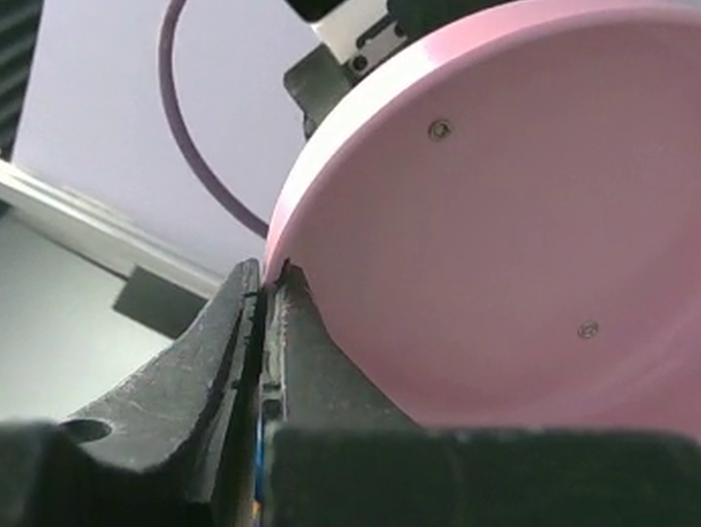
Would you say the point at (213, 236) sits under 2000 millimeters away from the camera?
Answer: Yes
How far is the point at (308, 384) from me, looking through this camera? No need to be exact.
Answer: About 9 centimeters.
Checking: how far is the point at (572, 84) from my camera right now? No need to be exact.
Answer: I'd estimate 14 centimeters.
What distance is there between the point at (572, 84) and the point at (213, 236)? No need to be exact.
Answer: My estimate is 83 centimeters.
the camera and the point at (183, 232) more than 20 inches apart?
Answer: Yes
